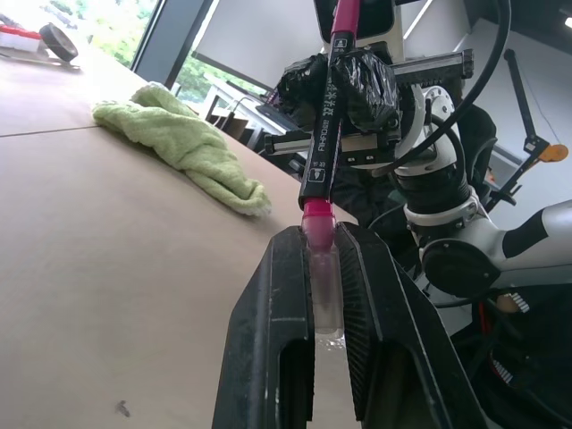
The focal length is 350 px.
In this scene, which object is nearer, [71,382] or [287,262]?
[287,262]

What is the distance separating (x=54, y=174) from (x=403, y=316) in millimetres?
305

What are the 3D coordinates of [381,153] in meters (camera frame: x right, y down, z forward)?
(0.047, -0.030, 0.171)

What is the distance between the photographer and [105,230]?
10.12 inches

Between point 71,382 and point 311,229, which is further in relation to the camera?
point 71,382

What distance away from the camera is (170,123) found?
0.407 metres

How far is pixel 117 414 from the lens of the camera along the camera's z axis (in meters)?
0.155

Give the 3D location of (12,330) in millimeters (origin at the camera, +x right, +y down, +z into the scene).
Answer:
(-127, 55, 161)

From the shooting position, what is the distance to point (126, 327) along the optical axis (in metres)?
0.197

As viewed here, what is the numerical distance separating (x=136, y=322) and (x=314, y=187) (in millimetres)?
156

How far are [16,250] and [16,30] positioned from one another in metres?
0.368

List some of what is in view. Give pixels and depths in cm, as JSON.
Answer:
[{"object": "barrel", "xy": [323, 134], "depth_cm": 11.2}]

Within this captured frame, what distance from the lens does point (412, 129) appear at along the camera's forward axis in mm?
195

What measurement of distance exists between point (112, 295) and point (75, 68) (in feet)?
1.545

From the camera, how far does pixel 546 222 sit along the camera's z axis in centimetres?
27.9

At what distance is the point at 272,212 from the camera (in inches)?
18.82

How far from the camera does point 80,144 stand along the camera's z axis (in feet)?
1.143

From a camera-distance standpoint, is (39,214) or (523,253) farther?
(523,253)
